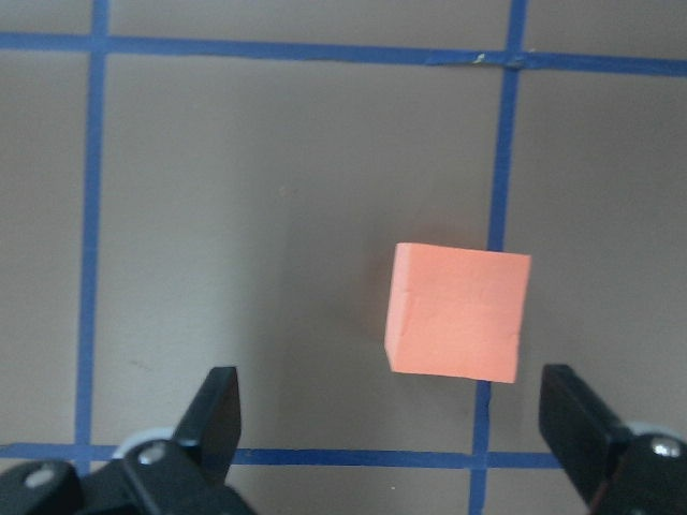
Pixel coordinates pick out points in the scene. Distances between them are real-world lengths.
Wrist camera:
The segment joining point 472,239 and point 297,171 has a length of 0.111 metres.
The segment joining point 300,474 and point 357,227 has a length of 0.153 metres.
The segment joining point 436,84 and point 370,147 has a length of 0.053 metres.
The z-distance from the camera to point 357,227 is 0.297 metres.
Point 436,84 sits 0.294 metres from the camera.
Relative to the camera, point 473,206 sits at a depth of 0.297 metres.
